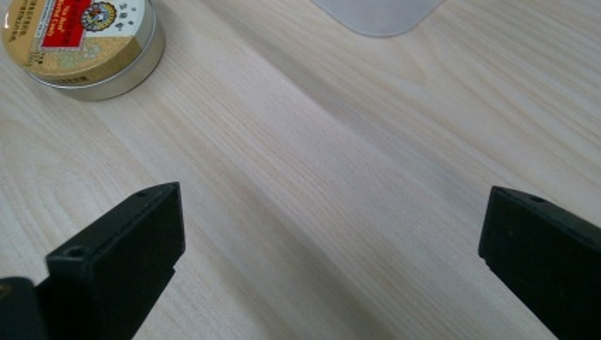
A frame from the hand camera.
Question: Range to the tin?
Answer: 14.6 cm

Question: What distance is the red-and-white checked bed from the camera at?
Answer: no red-and-white checked bed in view

